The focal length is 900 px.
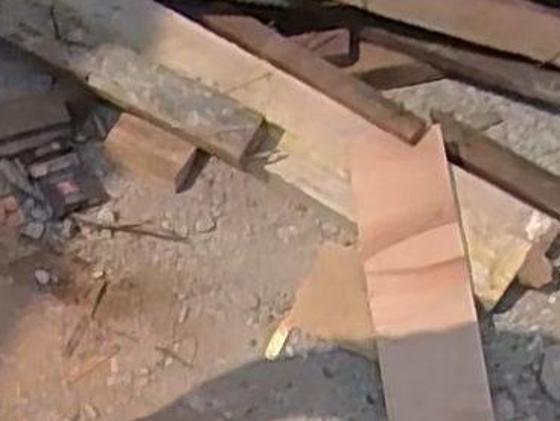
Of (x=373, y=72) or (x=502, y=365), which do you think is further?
(x=373, y=72)

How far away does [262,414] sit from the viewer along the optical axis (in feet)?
3.114

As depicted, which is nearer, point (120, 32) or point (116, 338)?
point (116, 338)

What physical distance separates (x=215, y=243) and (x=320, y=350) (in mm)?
181

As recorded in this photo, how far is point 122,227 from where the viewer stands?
1050 millimetres

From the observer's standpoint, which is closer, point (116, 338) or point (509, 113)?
point (116, 338)

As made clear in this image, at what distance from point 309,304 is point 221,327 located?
101mm

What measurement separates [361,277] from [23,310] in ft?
1.251

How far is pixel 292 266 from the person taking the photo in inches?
40.36

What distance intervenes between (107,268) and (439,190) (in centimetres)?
38.1

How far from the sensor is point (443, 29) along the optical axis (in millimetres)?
1014

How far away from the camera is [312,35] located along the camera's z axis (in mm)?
1126

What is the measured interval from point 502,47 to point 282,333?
0.393 meters

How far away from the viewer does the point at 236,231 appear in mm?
1059

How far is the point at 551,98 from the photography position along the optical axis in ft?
3.463

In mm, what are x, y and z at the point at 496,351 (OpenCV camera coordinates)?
(229, 151, 982)

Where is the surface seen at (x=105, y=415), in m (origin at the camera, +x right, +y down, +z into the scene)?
(-0.186, 0.220, 0.938)

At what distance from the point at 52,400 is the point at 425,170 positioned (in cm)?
47.3

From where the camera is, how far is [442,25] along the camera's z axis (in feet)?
3.315

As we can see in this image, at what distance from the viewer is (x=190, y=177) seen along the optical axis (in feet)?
3.582

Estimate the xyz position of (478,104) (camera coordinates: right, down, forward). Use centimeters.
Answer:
(23.5, -12.7, 111.0)
